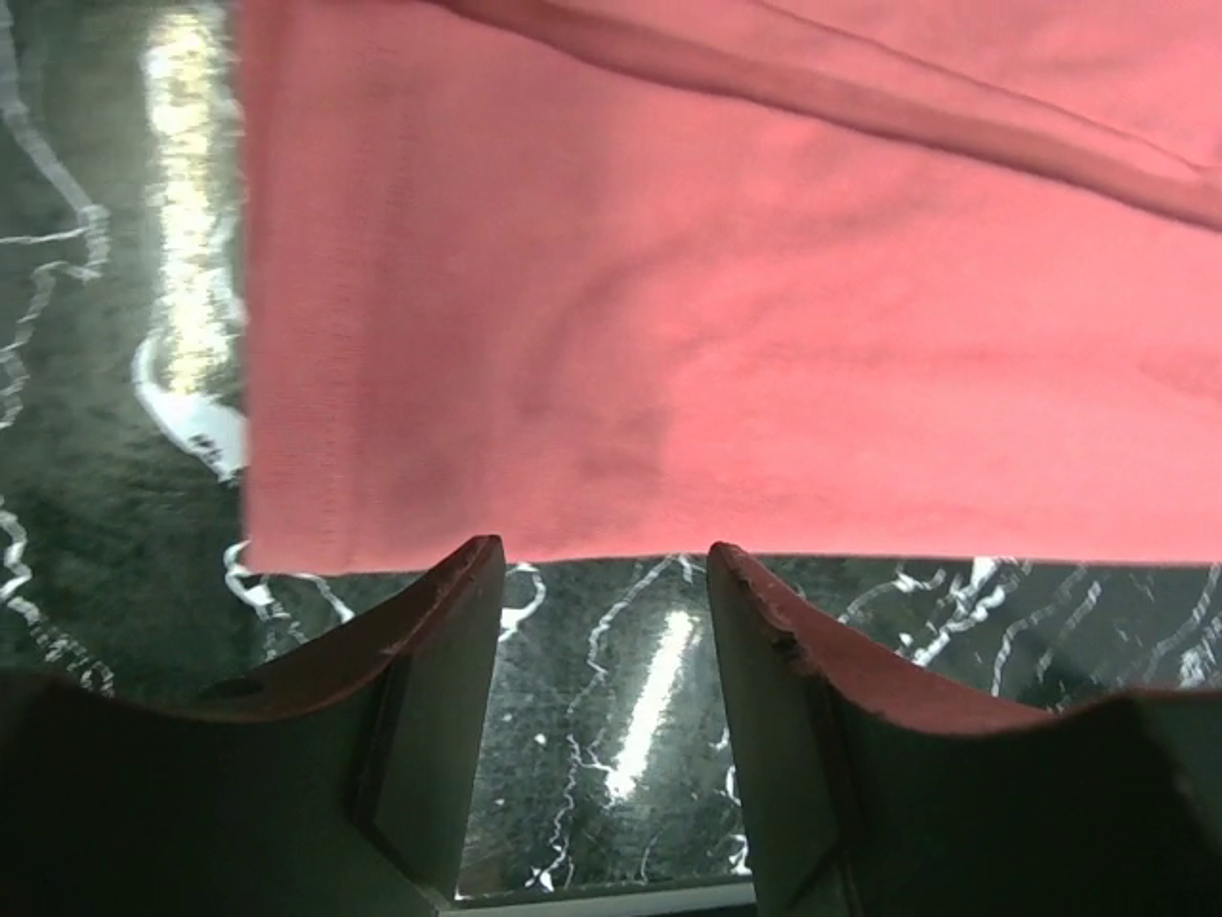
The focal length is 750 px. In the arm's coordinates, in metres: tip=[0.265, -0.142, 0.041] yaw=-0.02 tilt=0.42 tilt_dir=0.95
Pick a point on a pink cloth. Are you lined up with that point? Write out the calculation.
Pink cloth: pixel (621, 276)
Spot straight below the gripper: (570, 475)
Gap right in the picture ≈ 0.011 m
Gap up in the picture ≈ 0.048 m
Picture right, in the arm's axes = (cos(yaw), sin(yaw)) = (cos(-0.02), sin(-0.02)) = (1.000, -0.020)
Picture up, in the arm's axes = (-sin(yaw), cos(yaw)) = (0.020, 1.000)
Move = gap right × picture right + gap up × picture up = 0.011 × (1.000, -0.020) + 0.048 × (0.020, 1.000) = (0.012, 0.048) m
Goal = tip + move = (0.265, -0.142) + (0.012, 0.048) = (0.277, -0.094) m
Distance to move = √(0.012² + 0.048²) = 0.049 m
Lined up (within 0.02 m)? 0.049 ≥ 0.02, so no
